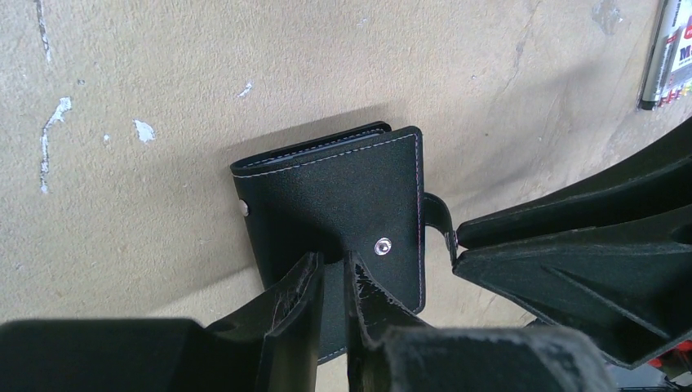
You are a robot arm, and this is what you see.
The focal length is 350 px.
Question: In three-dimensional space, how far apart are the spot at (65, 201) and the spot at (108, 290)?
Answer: Roughly 3.6 cm in a straight line.

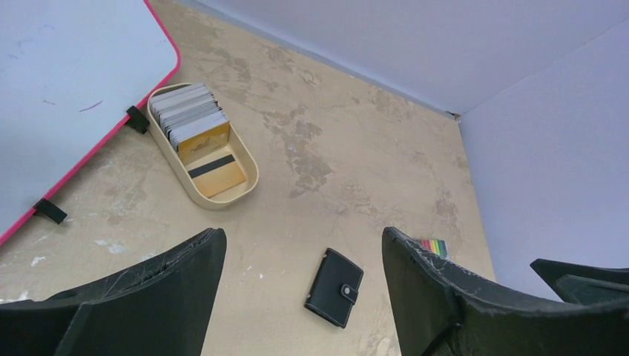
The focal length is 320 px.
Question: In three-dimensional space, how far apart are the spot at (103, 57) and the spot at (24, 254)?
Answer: Roughly 23.9 cm in a straight line.

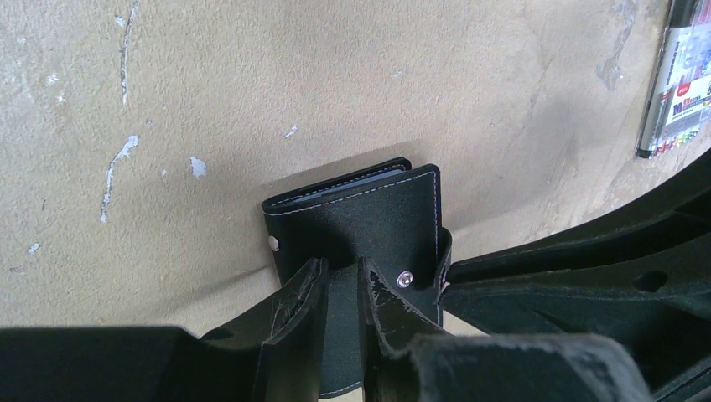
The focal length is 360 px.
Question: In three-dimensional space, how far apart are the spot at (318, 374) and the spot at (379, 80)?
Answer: Roughly 11.7 cm in a straight line.

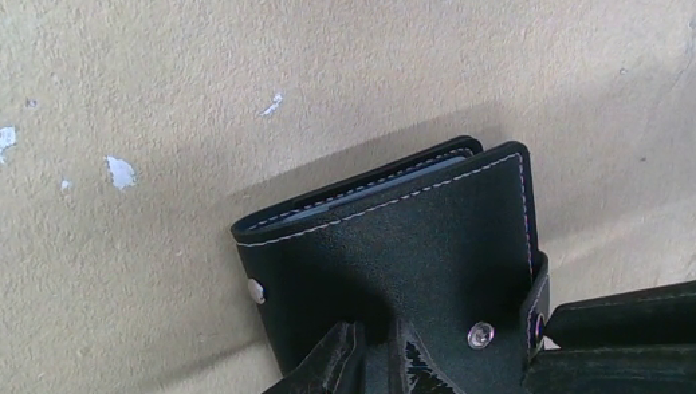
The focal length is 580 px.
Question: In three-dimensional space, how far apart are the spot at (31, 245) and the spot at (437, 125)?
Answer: Roughly 10.2 cm in a straight line.

